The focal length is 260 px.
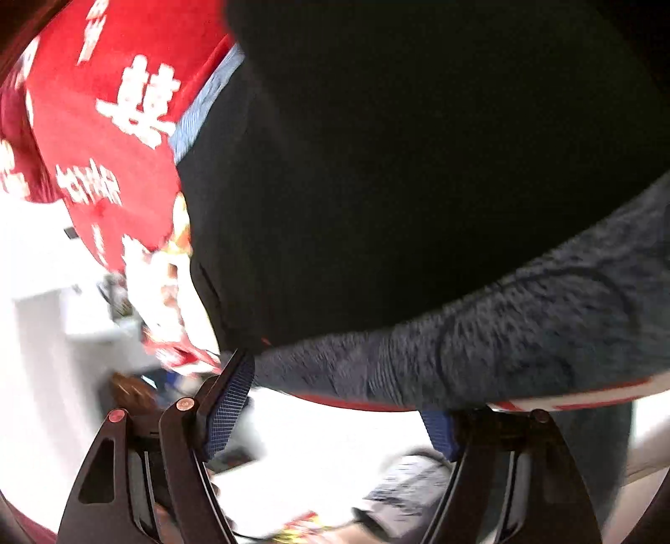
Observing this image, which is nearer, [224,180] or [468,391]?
[468,391]

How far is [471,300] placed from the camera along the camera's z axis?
84 millimetres

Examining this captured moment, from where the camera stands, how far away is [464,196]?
82mm

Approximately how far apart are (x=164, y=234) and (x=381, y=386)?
0.94m

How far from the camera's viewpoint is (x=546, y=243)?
63 mm

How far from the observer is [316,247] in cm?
13.8

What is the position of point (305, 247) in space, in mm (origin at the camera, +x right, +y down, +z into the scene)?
(-14, -21, 145)

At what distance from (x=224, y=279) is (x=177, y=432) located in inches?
6.94

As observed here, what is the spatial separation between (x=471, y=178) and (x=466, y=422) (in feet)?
0.29

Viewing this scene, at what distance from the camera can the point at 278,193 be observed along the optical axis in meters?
0.16

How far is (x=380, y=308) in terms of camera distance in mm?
116

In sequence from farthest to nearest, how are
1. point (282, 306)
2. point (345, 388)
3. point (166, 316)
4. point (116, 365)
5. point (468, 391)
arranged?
point (116, 365) > point (166, 316) > point (282, 306) > point (345, 388) > point (468, 391)

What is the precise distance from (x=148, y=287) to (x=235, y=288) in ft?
3.03

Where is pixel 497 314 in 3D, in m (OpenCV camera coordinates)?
(0.056, 0.010, 0.073)

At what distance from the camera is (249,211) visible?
183mm

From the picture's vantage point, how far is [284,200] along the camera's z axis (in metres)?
0.15

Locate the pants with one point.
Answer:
(398,168)
